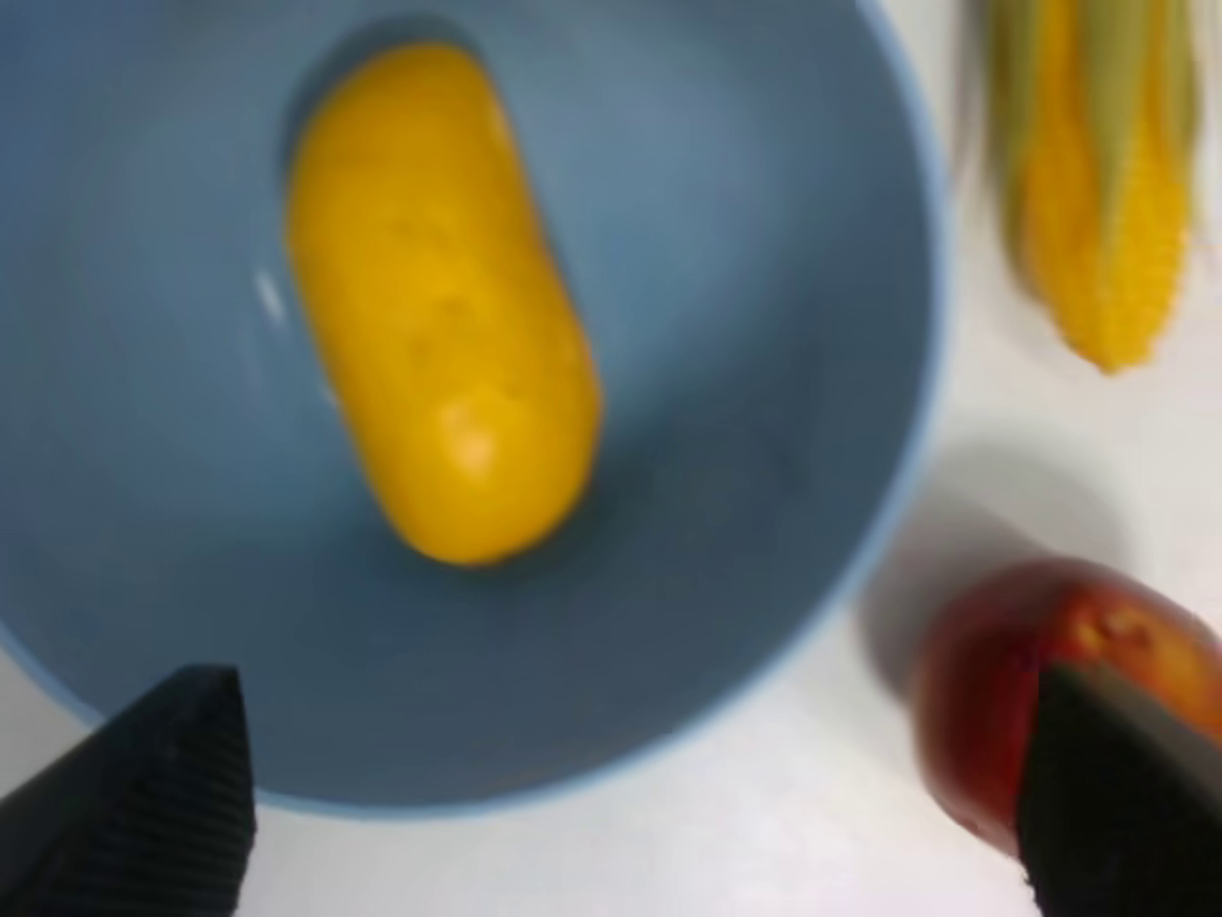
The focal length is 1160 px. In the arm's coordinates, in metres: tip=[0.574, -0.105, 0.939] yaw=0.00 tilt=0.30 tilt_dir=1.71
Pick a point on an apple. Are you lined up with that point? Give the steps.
Apple: pixel (1045, 612)
Spot straight below the gripper: (630, 515)
Error right in the image ≈ 0.098 m
Error up in the image ≈ -0.020 m
Image right, in the arm's axes = (cos(yaw), sin(yaw)) = (cos(0.00), sin(0.00)) = (1.000, 0.000)
Image up, in the arm's axes = (-sin(yaw), cos(yaw)) = (0.000, 1.000)
Move = error right × image right + error up × image up = 0.098 × (1.000, 0.000) + (-0.020) × (0.000, 1.000) = (0.098, -0.020) m
Target = tip + move = (0.574, -0.105) + (0.098, -0.020) = (0.672, -0.125) m
Length of the move = √(0.098² + (-0.020)²) = 0.100 m
Lined up (within 0.02 m)? 0.100 ≥ 0.02, so no
